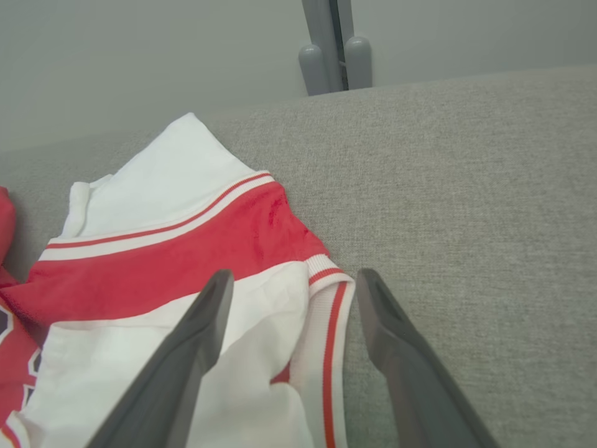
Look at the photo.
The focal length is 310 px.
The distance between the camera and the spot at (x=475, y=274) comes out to 129 millimeters.
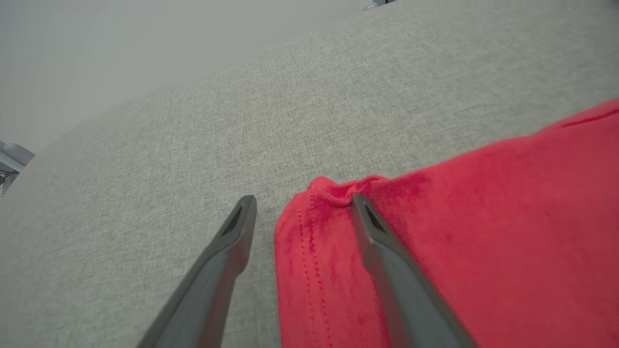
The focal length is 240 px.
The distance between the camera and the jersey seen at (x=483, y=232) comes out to 80 millimeters.
